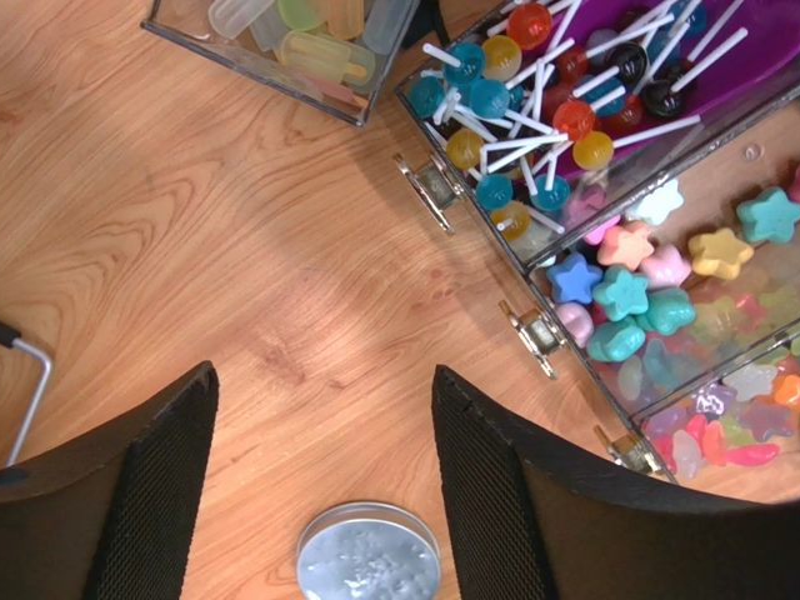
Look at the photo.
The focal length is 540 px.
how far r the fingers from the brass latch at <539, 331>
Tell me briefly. Straight-line range from the fingertips to the brass latch at <539, 331>: 11.8 cm.
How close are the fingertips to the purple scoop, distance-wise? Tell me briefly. The purple scoop lies roughly 19.3 cm from the fingertips.
